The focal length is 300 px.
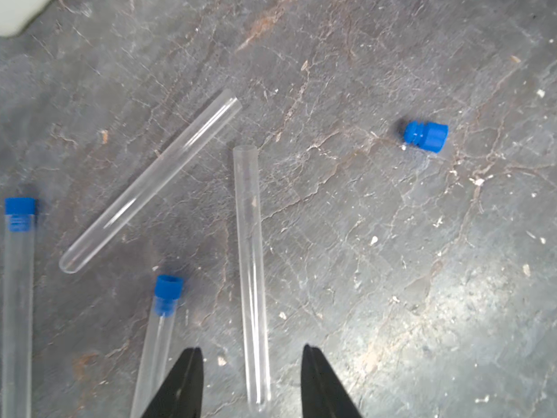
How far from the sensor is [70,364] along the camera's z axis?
18.4 centimetres

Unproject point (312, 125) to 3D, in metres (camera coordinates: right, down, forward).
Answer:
(0.021, -0.050, 0.194)

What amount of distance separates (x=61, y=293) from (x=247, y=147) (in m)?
0.15

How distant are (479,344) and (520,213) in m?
0.08

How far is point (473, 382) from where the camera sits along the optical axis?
19.0cm

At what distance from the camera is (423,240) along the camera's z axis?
193 mm

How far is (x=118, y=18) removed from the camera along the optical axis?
19.3cm

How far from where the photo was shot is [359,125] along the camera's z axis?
0.19m

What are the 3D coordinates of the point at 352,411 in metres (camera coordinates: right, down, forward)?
(0.017, 0.044, 0.074)

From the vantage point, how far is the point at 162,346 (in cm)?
17.8

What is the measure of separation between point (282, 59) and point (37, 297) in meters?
0.22

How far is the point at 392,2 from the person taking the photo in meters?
0.20

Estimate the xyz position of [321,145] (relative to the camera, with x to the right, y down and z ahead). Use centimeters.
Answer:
(2.6, -3.8, 19.3)

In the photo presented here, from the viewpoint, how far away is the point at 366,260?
191 millimetres

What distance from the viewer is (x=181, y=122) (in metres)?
0.19

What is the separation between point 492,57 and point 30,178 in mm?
309

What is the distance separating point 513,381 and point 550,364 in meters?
0.02

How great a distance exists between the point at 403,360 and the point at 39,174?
259mm
